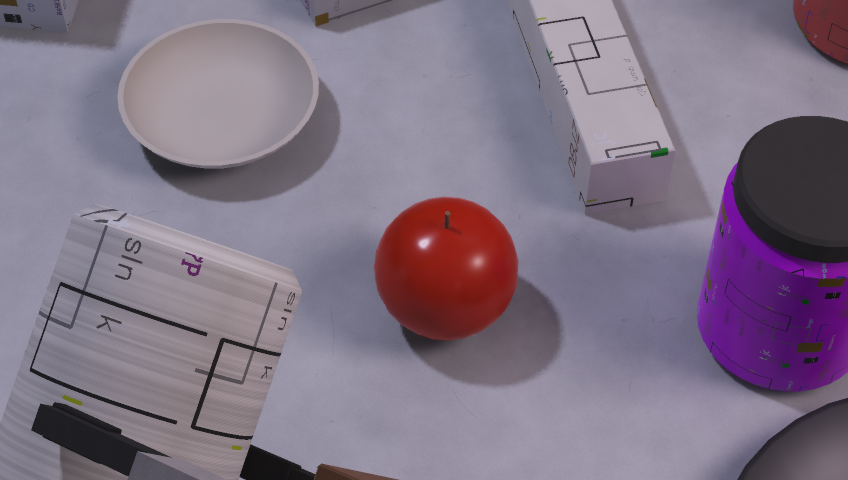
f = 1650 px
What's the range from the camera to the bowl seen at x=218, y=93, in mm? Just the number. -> 896
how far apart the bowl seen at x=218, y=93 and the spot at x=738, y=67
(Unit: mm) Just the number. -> 287
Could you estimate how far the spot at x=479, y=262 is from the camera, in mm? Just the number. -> 759
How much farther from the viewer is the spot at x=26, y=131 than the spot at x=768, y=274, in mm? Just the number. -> 167
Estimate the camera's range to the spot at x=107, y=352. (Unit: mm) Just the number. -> 544
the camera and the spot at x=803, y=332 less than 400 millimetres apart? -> No.
